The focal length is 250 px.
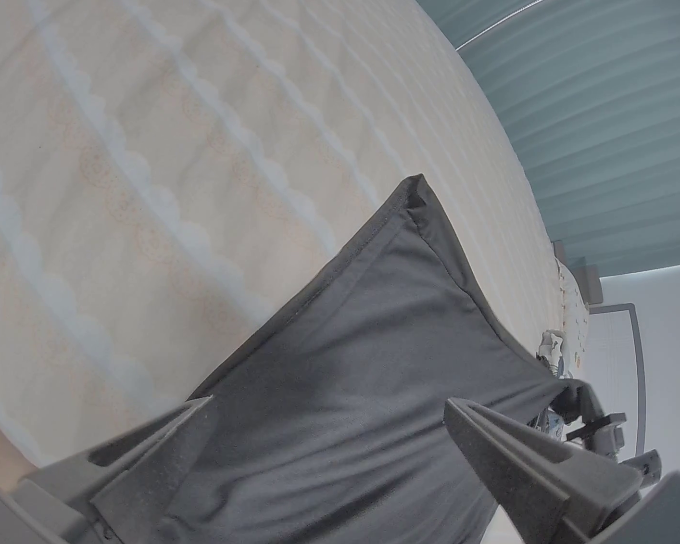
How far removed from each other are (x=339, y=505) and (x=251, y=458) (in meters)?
0.09

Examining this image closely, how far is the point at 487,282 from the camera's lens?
0.38 metres

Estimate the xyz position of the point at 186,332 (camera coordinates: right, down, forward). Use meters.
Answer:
(-0.083, 0.032, 0.119)

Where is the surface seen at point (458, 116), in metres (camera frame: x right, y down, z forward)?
(0.263, -0.345, 0.473)

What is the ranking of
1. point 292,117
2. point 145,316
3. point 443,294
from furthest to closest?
point 443,294, point 292,117, point 145,316

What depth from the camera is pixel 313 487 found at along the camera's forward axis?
13.6 cm

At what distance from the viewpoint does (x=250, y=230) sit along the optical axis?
0.500ft

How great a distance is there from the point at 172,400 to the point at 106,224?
0.10 m

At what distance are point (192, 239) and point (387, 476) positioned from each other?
9.43 inches

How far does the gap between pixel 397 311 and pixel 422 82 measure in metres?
0.44

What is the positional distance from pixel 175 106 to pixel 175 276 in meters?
0.12

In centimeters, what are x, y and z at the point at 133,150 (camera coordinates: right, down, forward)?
(-12.1, -7.4, 11.2)

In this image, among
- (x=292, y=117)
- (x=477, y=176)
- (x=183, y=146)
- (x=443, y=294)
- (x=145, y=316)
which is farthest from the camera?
(x=477, y=176)

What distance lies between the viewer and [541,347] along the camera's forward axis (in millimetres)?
597

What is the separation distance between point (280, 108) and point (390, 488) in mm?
344

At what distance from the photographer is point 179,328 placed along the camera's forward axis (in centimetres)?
11.7

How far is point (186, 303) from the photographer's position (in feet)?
0.40

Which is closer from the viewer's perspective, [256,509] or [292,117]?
[256,509]

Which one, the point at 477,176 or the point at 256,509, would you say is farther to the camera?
the point at 477,176

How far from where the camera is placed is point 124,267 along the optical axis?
104mm

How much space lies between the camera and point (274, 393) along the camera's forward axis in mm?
138

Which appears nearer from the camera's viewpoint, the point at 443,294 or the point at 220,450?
the point at 220,450

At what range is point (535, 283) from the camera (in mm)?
663
